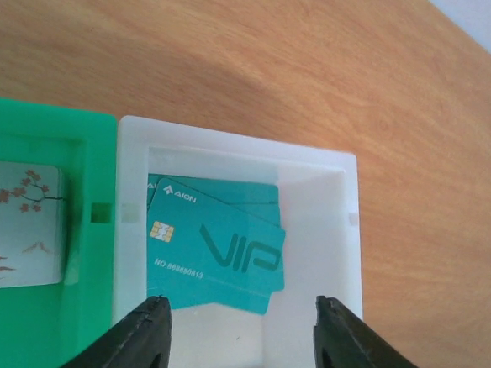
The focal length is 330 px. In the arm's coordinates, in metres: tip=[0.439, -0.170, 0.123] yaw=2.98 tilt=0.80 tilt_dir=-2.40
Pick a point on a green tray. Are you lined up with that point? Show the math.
Green tray: pixel (30, 329)
Where the gripper would land if it went straight down: (156, 286)
Gap right in the image ~ -0.052 m
Gap up in the image ~ -0.022 m
Image right, in the arm's axes = (cos(yaw), sin(yaw)) = (cos(2.98), sin(2.98)) = (-0.987, 0.161)
Image up, in the arm's axes = (-sin(yaw), cos(yaw)) = (-0.161, -0.987)
Move = gap right * image right + gap up * image up = -0.052 * (-0.987, 0.161) + (-0.022) * (-0.161, -0.987) = (0.055, 0.013) m
Goal = tip + move = (0.439, -0.170) + (0.055, 0.013) = (0.494, -0.157) m
Length of the move = sqrt(0.055**2 + 0.013**2) = 0.057 m
Lined up (within 0.02 m)? 0.057 >= 0.02, so no
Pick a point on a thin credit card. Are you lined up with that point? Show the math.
Thin credit card: pixel (210, 248)
Where the gripper would land if it went straight down: (156, 286)
Gap right in the image ~ 0.029 m
Gap up in the image ~ 0.019 m
Image right, in the arm's axes = (cos(yaw), sin(yaw)) = (cos(2.98), sin(2.98)) = (-0.987, 0.161)
Image up, in the arm's axes = (-sin(yaw), cos(yaw)) = (-0.161, -0.987)
Move = gap right * image right + gap up * image up = 0.029 * (-0.987, 0.161) + 0.019 * (-0.161, -0.987) = (-0.032, -0.014) m
Goal = tip + move = (0.439, -0.170) + (-0.032, -0.014) = (0.407, -0.184) m
Length of the move = sqrt((-0.032)**2 + (-0.014)**2) = 0.035 m
Lined up (within 0.02 m)? 0.035 >= 0.02, so no
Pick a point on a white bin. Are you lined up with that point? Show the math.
White bin: pixel (234, 356)
Where the gripper would land if it went straight down: (156, 286)
Gap right in the image ~ 0.063 m
Gap up in the image ~ -0.051 m
Image right, in the arm's axes = (cos(yaw), sin(yaw)) = (cos(2.98), sin(2.98)) = (-0.987, 0.161)
Image up, in the arm's axes = (-sin(yaw), cos(yaw)) = (-0.161, -0.987)
Move = gap right * image right + gap up * image up = 0.063 * (-0.987, 0.161) + (-0.051) * (-0.161, -0.987) = (-0.054, 0.060) m
Goal = tip + move = (0.439, -0.170) + (-0.054, 0.060) = (0.385, -0.110) m
Length of the move = sqrt((-0.054)**2 + 0.060**2) = 0.081 m
Lined up (within 0.02 m)? 0.081 >= 0.02, so no
